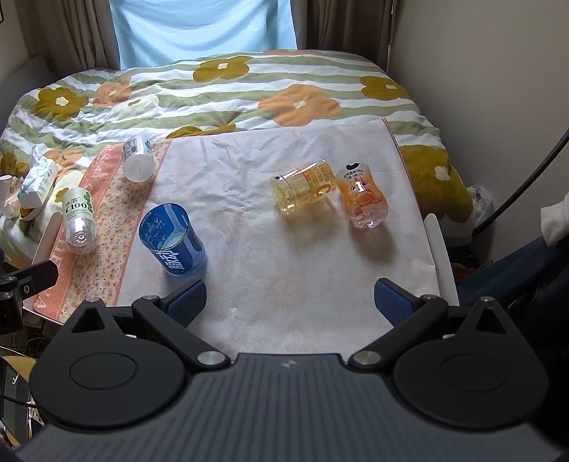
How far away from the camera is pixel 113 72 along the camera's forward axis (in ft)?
3.761

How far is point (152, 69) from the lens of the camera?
1065 mm

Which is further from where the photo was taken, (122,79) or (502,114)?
(122,79)

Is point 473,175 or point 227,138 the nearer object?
point 227,138

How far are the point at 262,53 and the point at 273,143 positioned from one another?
0.951 metres

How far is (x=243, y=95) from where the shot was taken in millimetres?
923

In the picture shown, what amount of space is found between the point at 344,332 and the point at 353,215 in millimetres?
152

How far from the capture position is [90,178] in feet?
1.424

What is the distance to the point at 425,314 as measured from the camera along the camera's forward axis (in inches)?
2.92

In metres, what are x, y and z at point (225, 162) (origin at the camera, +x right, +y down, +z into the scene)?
(-0.110, -0.104, 0.456)

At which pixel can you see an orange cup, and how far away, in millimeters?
(361, 195), 344 millimeters

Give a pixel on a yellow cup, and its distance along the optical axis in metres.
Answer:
(304,187), 0.358 metres

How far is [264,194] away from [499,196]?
778mm

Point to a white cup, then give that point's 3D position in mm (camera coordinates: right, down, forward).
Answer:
(138, 159), at (-261, -108, 401)

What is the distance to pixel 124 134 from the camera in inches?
32.65

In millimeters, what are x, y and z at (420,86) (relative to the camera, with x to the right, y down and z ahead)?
(628, -637, 1018)

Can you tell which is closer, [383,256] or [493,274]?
[383,256]

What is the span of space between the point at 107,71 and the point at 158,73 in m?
0.528

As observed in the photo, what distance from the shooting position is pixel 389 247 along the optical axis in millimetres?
360

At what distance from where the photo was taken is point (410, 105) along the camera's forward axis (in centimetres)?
83.1
